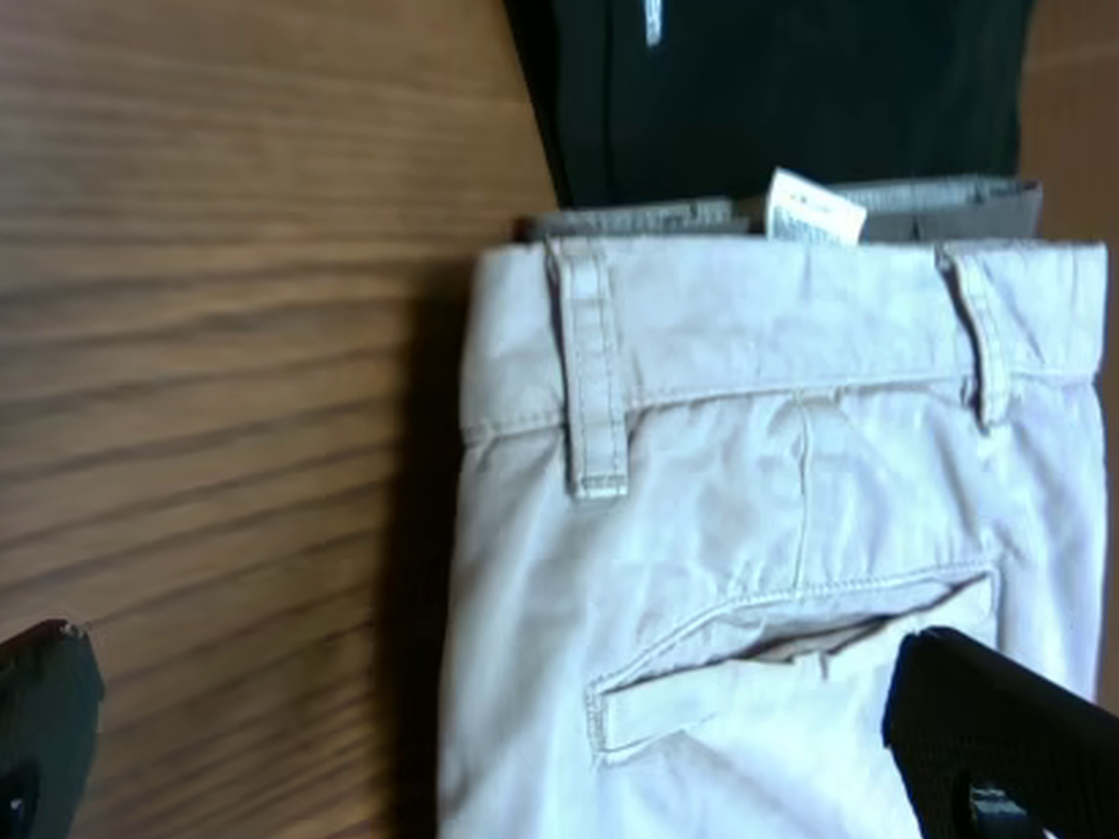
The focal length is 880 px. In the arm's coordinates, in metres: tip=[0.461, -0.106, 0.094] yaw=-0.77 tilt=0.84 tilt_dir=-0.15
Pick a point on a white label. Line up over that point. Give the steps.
White label: pixel (810, 215)
Where the gripper would land: (124, 528)
Offset right in the image ≈ 0.165 m
Offset up in the image ≈ 0.076 m
Image right, in the arm's axes = (cos(yaw), sin(yaw)) = (cos(-0.77), sin(-0.77)) = (0.718, -0.696)
Image up, in the arm's axes = (-sin(yaw), cos(yaw)) = (0.696, 0.718)
Move = offset right × image right + offset up × image up = 0.165 × (0.718, -0.696) + 0.076 × (0.696, 0.718) = (0.171, -0.060) m
New position = tip + move = (0.461, -0.106) + (0.171, -0.060) = (0.632, -0.166) m
Distance to move = √(0.171² + (-0.060)²) = 0.181 m
Lined up before the move (within 0.02 m)? 0.181 ≥ 0.02, so no
